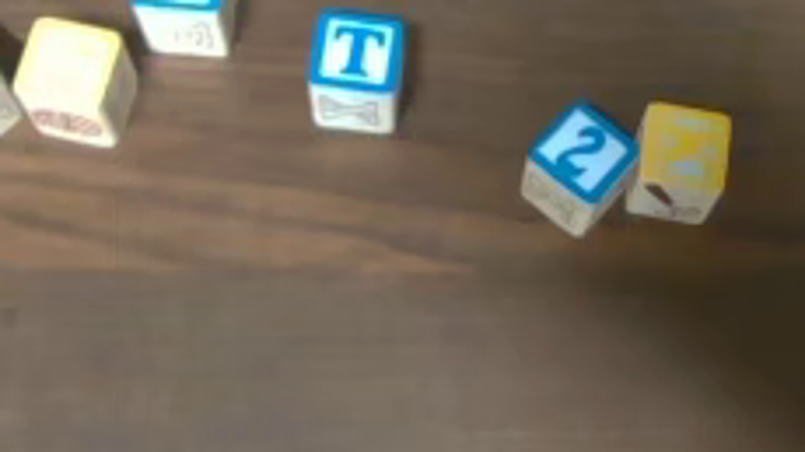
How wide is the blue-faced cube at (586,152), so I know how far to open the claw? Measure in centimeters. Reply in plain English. The real width of the blue-faced cube at (586,152) is roughly 3.4 cm.
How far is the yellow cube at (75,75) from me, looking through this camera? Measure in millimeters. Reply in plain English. The estimated depth of the yellow cube at (75,75) from the camera is 384 mm.
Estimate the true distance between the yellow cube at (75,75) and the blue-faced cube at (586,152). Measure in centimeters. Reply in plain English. The real-world distance between the yellow cube at (75,75) and the blue-faced cube at (586,152) is approximately 17.6 cm.
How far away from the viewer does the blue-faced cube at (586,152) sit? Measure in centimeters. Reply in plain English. Measured from the camera, the blue-faced cube at (586,152) is 39.5 cm away.
